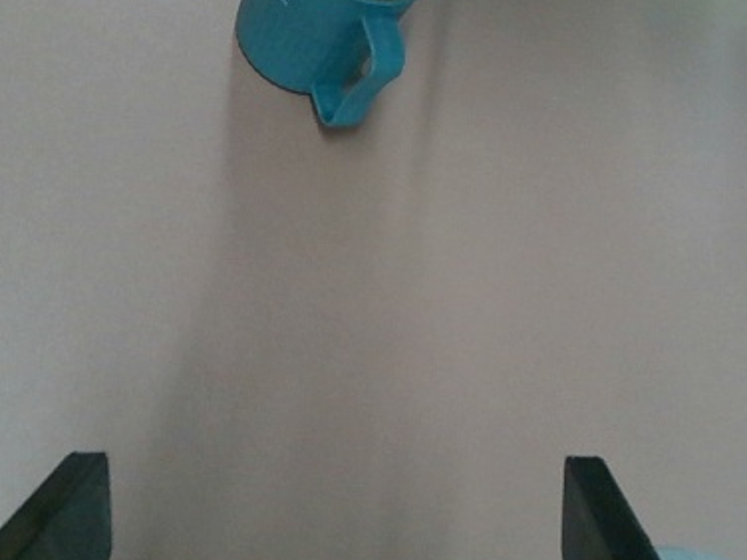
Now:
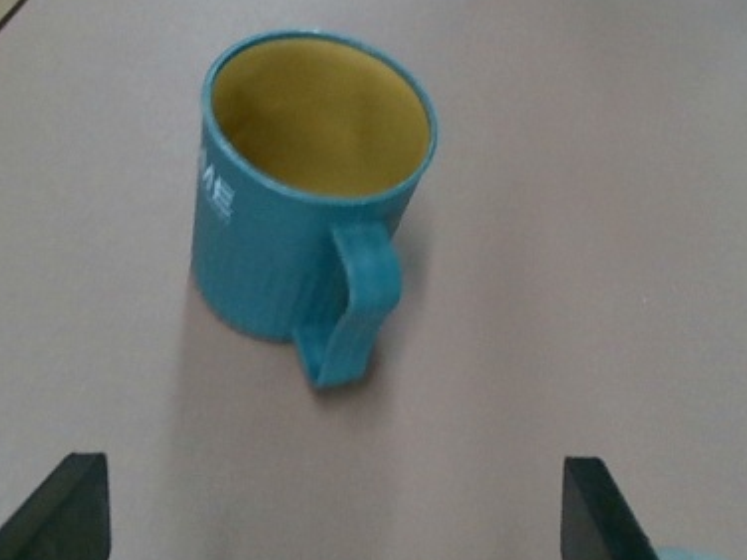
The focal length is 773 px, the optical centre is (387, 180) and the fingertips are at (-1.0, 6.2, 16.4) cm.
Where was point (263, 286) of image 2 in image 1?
[298, 53]
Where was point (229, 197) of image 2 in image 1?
out of view
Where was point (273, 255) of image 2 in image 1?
[312, 31]
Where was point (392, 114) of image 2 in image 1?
out of view
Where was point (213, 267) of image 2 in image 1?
[263, 34]
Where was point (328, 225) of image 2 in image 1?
[359, 16]
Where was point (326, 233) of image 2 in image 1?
[357, 21]
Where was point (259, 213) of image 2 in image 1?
[309, 1]
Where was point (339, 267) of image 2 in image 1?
[362, 47]
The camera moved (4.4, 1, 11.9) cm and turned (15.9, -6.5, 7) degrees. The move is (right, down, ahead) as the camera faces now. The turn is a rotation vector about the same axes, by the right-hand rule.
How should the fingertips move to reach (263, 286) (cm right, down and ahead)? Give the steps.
Same point in image 1: (298, 53)
Lens distortion: small
With the camera's turn undone = (298, 53) rotated by (-15.9, 6.5, -7) degrees = (385, 275)
Disparity in x = 385 − 263 = 122 px
Pixels from centre = 385 − 387 = -2 px
Depth = (focal length × move right − pixels from centre × move ahead) / disparity = (773 × 4.4 − (-2) × 11.9) / 122 = (3401.2 − (-23.8)) / 122 = 3425 / 122 = 28.1 cm
Right of the camera = (x − centre x) × depth / focal length = (263 − 387) × 28.1 / 773 = -4.5 cm
Down from the camera = (y − centre y) × depth / focal length = (286 − 180) × 28.1 / 773 = 3.9 cm
Offset = (right, down, depth) − fingertips = (-4.5, 3.9, 28.1) − (-1.0, 6.2, 16.4) = (-3.5, -2.3, 11.7) cm
Between the fingers? no
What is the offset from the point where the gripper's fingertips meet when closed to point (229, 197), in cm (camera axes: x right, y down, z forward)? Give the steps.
Same point in image 1: out of view, so can't triangulate
Depth by eye ≈ 25.4 cm
Right of the camera = (x − centre x) × depth / focal length = (229 − 387) × 25.4 / 773 = -5.2 cm
Down from the camera = (y − centre y) × depth / focal length = (197 − 180) × 25.4 / 773 = 0.6 cm
Offset = (right, down, depth) − fingertips = (-5.2, 0.6, 25.4) − (-1.0, 6.2, 16.4) = (-4.2, -5.6, 9.0) cm
Between the fingers? no
